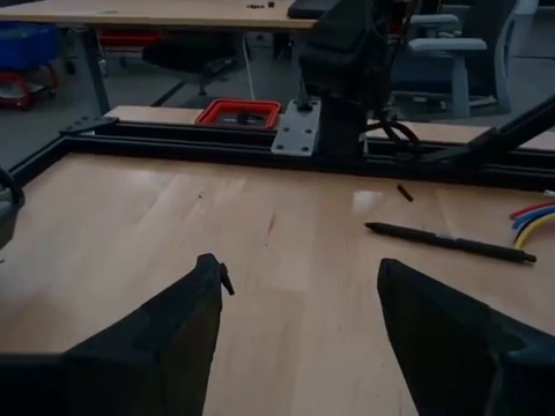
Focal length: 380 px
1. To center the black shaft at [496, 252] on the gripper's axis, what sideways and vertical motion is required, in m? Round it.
0.19 m right, 0.09 m down
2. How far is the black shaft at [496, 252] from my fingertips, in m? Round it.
0.29 m
